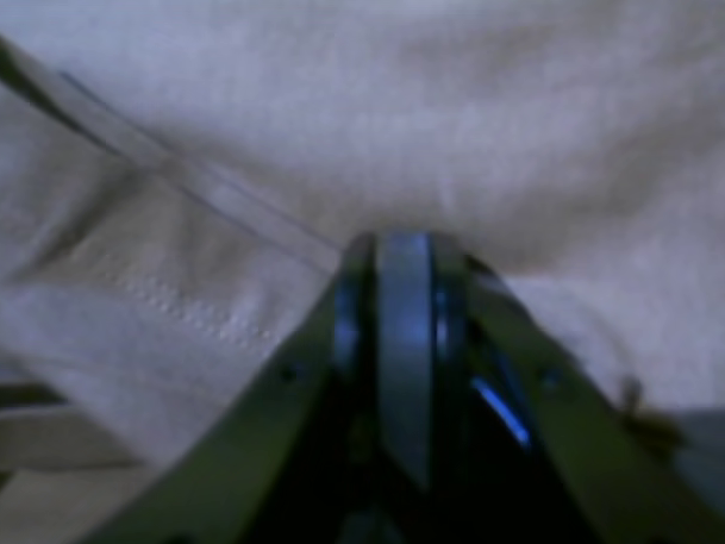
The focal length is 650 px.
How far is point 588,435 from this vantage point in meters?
0.070

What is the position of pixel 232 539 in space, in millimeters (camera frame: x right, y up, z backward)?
(-11, -24, -57)

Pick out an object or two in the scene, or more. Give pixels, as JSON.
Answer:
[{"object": "shirt", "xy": [602, 112]}]

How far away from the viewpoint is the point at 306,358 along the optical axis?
86mm

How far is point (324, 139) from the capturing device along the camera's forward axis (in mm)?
127

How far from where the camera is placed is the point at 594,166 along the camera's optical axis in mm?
113

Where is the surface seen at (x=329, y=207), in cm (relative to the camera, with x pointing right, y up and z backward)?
(-0.6, 1.2, -12.6)

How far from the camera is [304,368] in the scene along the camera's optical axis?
0.276 feet

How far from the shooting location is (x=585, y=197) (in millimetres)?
113

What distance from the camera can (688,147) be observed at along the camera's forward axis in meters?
0.110

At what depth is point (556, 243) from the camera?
11.5 centimetres
